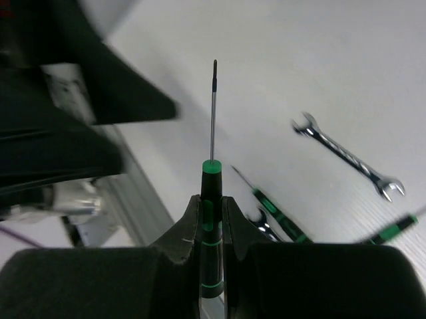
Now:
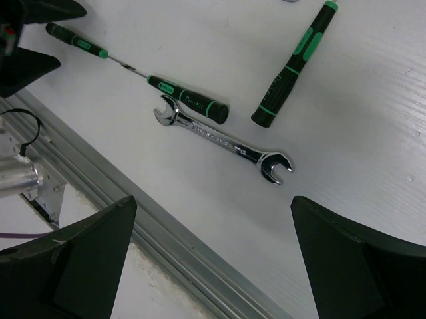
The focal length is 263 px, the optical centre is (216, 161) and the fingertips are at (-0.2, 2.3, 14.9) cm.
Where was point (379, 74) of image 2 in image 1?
out of view
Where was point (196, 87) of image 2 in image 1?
[292, 217]
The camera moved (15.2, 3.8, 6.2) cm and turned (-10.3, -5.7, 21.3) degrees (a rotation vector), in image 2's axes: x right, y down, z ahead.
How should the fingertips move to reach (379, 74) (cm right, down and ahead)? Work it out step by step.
Same point in image 1: out of view, so can't triangulate
Depth by eye ≈ 17.6 cm
Right of the camera ≈ 11.1 cm
Down from the camera ≈ -5.9 cm
Offset = (right, down, depth) - fingertips = (11.1, -5.9, 17.6) - (-0.2, 2.3, 14.9) = (11.3, -8.2, 2.7) cm
Between the fingers? no
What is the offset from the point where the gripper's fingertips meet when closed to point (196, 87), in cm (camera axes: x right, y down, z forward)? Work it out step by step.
Same point in image 1: (292, 217)
Lens distortion: small
Without the rotation = (292, 217) rotated by (10.3, 5.7, -21.3) degrees = (327, 134)
Disparity in x = 327 - 196 = 131 px
Pixels from centre = 327 - 216 = 111 px
Depth = (focal length · move right - pixels from centre · move ahead) / disparity = (263 · 15.2 - 111 · 6.2) / 131 = (3997.6 - 688.2) / 131 = 3309.4 / 131 = 25.3 cm
Right of the camera = (x - centre x) · depth / focal length = (196 - 216) · 25.3 / 263 = -1.9 cm
Down from the camera = (y - centre y) · depth / focal length = (87 - 161) · 25.3 / 263 = -7.1 cm
Offset = (right, down, depth) - fingertips = (-1.9, -7.1, 25.3) - (-0.2, 2.3, 14.9) = (-1.7, -9.4, 10.4) cm
Between the fingers? no
